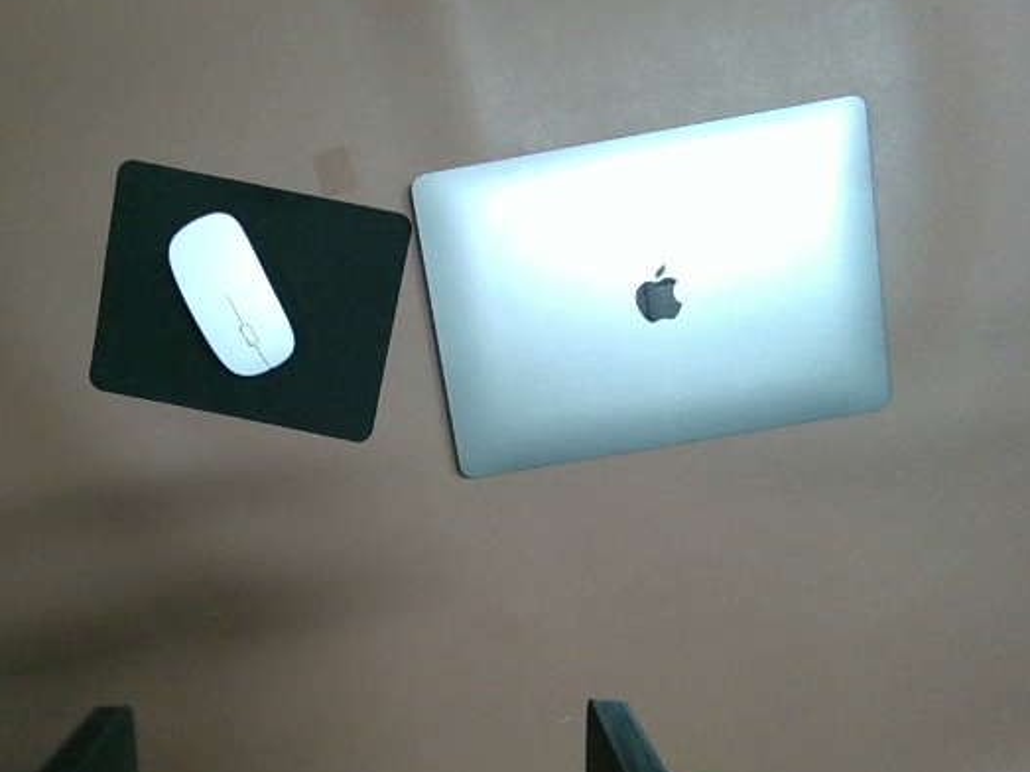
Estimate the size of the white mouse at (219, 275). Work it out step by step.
Physical span ≈ 11.2 cm
Endpoints: (192, 221), (267, 371)
Apparent span = √((267 − 192)² + (371 − 221)²) = 168 px
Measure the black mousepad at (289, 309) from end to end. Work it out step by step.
Physical span ≈ 20.5 cm
Endpoints: (104, 273), (390, 329)
Apparent span = √((390 − 104)² + (329 − 273)²) = 291 px
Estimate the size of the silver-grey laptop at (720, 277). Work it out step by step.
Physical span ≈ 30.1 cm
Endpoints: (436, 327), (877, 250)
Apparent span = √((877 − 436)² + (327 − 250)²) = 448 px
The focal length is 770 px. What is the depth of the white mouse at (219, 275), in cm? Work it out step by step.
Depth = focal length × physical span ÷ apparent span = 770 × 11.2 ÷ 168 = 51.3 cm
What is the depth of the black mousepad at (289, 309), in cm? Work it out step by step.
Depth = focal length × physical span ÷ apparent span = 770 × 20.5 ÷ 291 = 54.2 cm
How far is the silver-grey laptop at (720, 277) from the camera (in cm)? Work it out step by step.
Depth = focal length × physical span ÷ apparent span = 770 × 30.1 ÷ 448 = 51.7 cm
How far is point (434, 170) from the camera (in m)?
0.517
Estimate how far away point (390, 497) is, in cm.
55.5
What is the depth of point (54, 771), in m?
0.123
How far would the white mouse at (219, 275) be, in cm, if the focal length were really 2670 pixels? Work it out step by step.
Depth = focal length × physical span ÷ apparent span = 2670 × 11.2 ÷ 168 = 178.0 cm
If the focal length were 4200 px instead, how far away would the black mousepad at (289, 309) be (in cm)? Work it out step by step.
Depth = focal length × physical span ÷ apparent span = 4200 × 20.5 ÷ 291 = 295.9 cm
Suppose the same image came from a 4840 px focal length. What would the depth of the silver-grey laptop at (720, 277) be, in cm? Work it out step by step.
Depth = focal length × physical span ÷ apparent span = 4840 × 30.1 ÷ 448 = 325.2 cm
